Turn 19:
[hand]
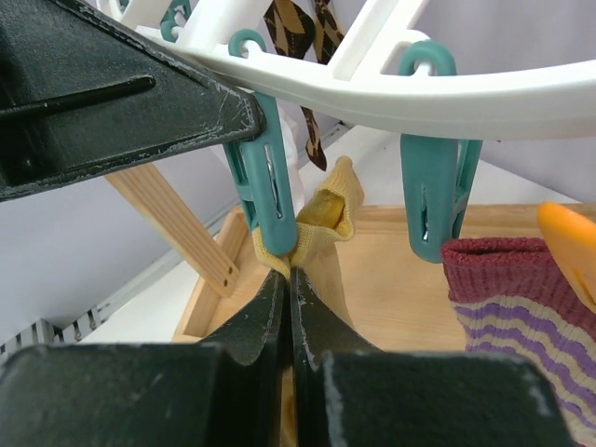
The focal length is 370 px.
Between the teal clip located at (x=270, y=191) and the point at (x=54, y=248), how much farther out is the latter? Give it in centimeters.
47.0 cm.
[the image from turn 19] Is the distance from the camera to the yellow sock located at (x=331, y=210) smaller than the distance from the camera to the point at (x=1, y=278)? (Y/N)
Y.
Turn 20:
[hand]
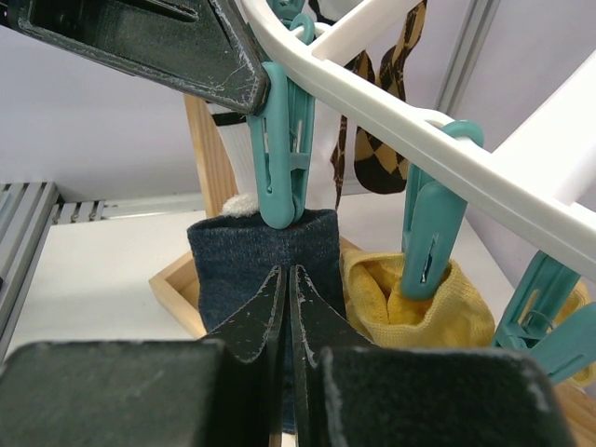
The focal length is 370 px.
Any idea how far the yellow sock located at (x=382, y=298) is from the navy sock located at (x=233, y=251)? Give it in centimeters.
6.5 cm.
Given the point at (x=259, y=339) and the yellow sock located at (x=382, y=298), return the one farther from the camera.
The yellow sock located at (x=382, y=298).
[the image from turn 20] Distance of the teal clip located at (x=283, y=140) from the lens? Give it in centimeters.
12.5 cm.
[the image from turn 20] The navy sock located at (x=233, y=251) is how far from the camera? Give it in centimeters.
15.5 cm.
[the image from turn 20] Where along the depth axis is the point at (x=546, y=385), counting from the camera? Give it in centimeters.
3.2 cm.
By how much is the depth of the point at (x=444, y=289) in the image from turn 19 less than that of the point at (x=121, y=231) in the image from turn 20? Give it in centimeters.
13.4 cm.
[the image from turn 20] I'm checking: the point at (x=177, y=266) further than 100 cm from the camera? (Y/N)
N.
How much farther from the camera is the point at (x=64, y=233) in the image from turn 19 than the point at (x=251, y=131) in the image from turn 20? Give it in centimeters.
46.7 cm.
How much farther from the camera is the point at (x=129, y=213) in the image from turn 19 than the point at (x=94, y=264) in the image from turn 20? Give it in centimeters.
9.5 cm.
